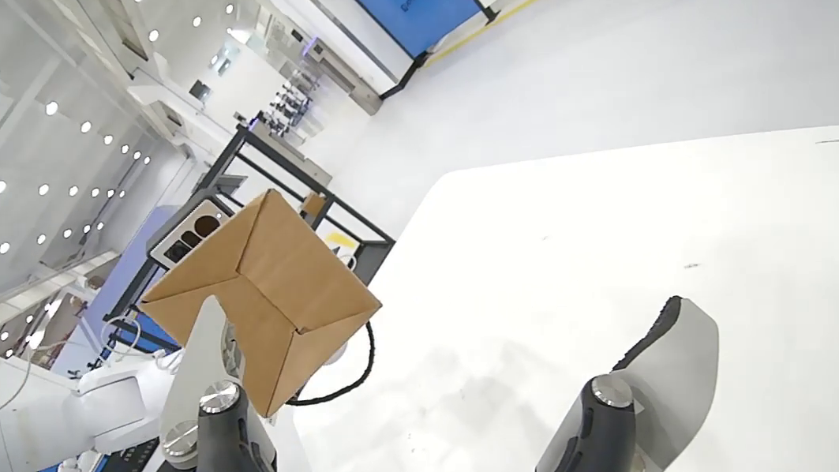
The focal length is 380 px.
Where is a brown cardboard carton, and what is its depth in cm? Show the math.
Location: (294, 302)
Opposite edges: (201, 242), (322, 365)
Size in pixels = √((322 - 201)² + (365 - 242)²) = 173 px
Actual size ≈ 8.1 cm
Depth = focal length × actual size / size in pixels = 380 × 8.1 / 173 = 17.8 cm
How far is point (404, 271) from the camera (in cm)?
74.0
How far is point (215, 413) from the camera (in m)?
0.084
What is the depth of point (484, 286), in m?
0.526
